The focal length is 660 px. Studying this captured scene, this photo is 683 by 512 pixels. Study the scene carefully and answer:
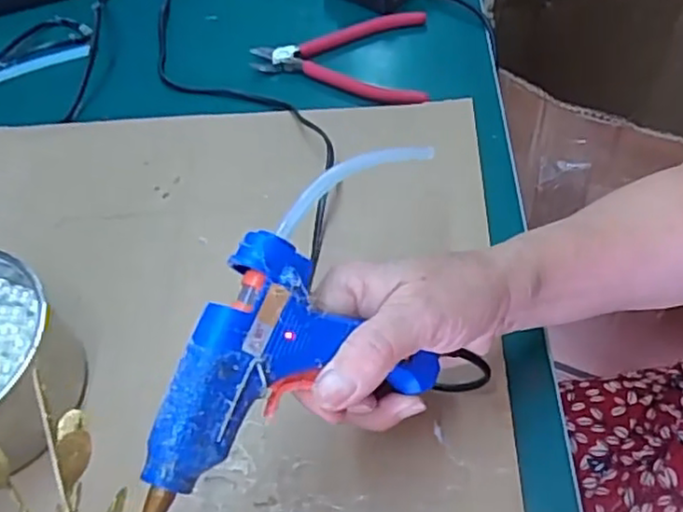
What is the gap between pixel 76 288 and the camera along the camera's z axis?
45.8cm

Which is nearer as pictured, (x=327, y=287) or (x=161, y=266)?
(x=327, y=287)

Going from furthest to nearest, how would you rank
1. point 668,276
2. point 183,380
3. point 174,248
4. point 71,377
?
point 174,248 > point 71,377 > point 668,276 > point 183,380

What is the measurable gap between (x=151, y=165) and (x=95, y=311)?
4.90 inches

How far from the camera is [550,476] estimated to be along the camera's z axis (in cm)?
33.7

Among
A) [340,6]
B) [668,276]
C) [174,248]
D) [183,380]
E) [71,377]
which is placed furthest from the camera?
[340,6]

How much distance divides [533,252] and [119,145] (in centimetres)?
35.0

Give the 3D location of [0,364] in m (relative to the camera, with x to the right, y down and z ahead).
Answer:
(-0.189, 0.062, 0.392)

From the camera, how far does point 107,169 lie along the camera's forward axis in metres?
0.516

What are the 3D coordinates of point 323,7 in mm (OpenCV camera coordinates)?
(-15, -239, 649)

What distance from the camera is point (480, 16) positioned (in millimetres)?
591

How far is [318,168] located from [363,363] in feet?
0.796

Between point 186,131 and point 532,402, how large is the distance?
33.6 cm

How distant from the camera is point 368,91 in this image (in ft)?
1.790

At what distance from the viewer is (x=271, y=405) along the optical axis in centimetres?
26.9

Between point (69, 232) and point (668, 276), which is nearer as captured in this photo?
point (668, 276)

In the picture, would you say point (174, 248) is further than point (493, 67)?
No

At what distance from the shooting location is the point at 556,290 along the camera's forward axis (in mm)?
327

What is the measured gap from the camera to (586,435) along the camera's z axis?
465 mm

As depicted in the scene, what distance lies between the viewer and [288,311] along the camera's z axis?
26.5 centimetres

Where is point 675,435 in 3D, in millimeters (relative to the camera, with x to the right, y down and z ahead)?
(238, 128, 440)

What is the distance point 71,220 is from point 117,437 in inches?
6.87

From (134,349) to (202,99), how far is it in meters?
0.240
